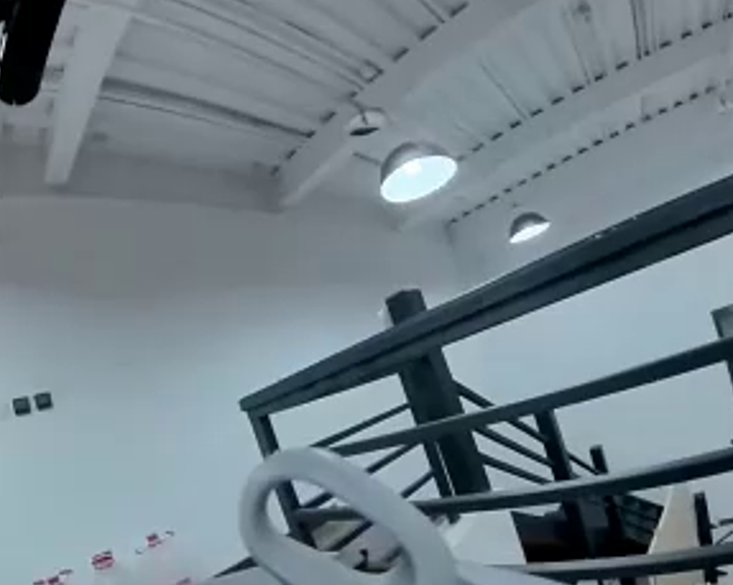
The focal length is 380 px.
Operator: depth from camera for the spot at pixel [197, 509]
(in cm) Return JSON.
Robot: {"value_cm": 193.7}
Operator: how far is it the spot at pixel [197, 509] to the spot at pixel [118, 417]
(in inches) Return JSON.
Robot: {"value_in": 27.7}
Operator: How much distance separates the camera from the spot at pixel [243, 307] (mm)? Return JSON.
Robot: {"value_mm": 2756}
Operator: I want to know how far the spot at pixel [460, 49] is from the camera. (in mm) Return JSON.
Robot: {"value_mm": 2276}
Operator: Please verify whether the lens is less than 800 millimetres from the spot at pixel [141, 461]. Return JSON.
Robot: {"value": false}
